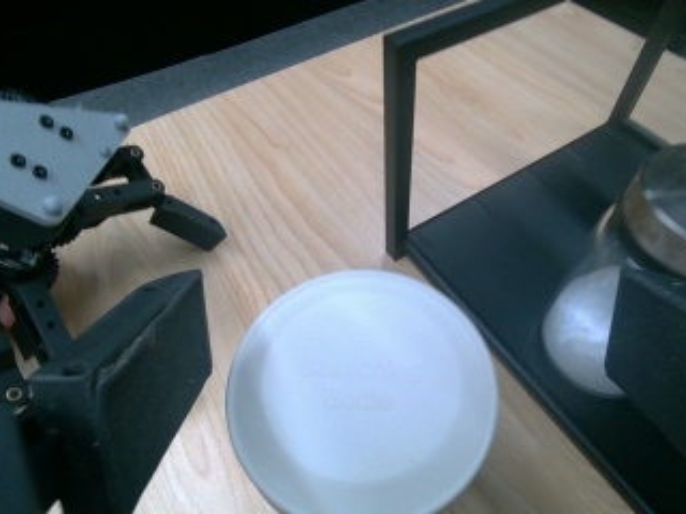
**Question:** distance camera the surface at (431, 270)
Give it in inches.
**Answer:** 10.3in

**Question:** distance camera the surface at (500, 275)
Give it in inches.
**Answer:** 10.0in

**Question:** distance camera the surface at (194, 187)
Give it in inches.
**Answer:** 13.2in

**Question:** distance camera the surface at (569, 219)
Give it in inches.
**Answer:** 10.7in

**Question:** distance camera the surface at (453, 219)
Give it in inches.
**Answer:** 11.1in

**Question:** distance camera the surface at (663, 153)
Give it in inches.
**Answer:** 5.9in

